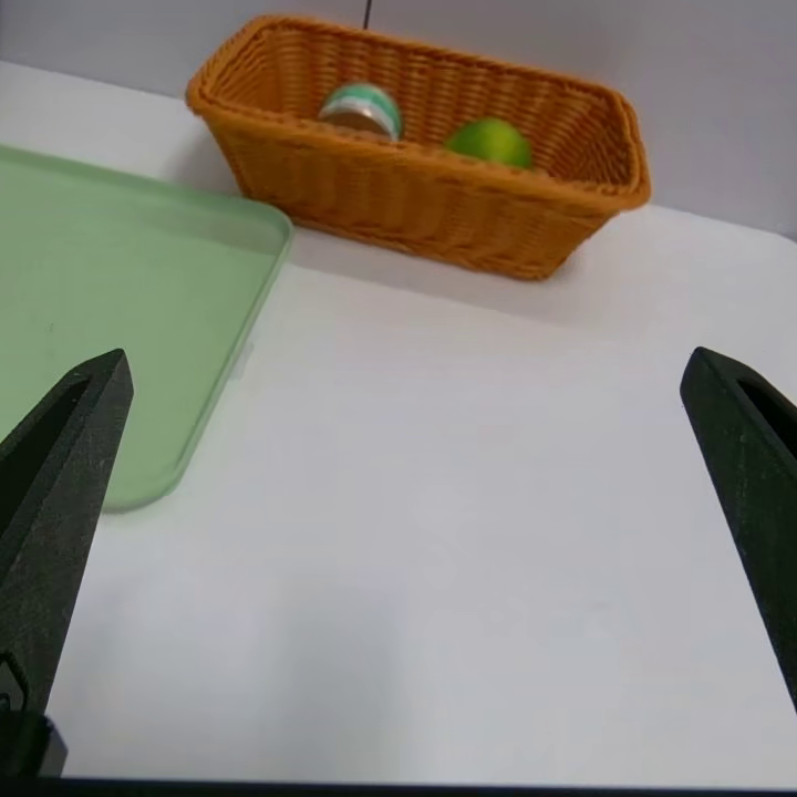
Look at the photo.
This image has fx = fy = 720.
Query: Give me a length estimate for the brown basket near (x=492, y=217). Answer in centimeters.
Result: ~28.0 cm.
